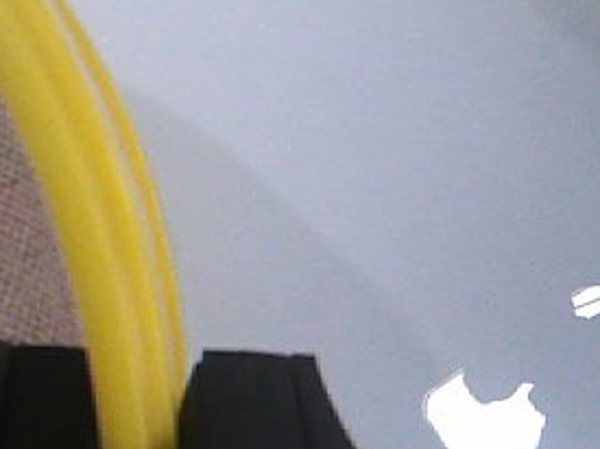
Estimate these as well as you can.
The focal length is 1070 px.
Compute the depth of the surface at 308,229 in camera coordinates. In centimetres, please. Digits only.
26.8
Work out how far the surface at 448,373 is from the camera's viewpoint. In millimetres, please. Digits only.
272
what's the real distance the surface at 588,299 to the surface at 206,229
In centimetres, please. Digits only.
9.6
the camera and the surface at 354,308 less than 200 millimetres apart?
no
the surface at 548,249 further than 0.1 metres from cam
yes
